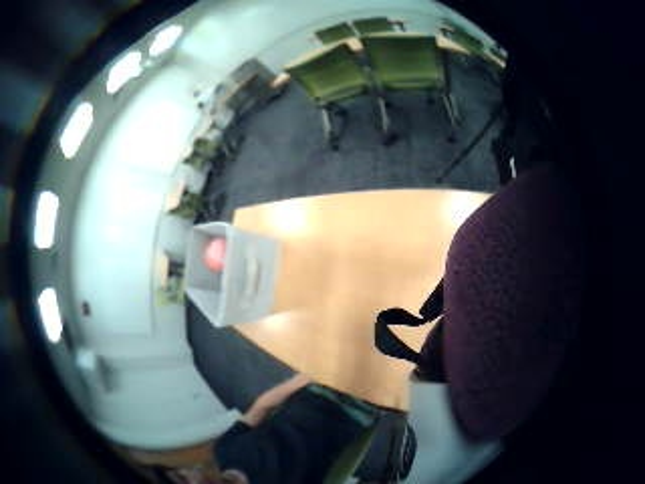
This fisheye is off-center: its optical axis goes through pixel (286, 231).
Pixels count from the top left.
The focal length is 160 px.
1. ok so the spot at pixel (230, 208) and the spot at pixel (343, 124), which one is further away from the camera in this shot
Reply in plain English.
The spot at pixel (230, 208), I'd say.
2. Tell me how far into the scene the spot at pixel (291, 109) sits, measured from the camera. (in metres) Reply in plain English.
Maybe 1.84 m.
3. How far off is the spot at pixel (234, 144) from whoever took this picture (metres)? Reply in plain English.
I'd estimate 2.55 m.
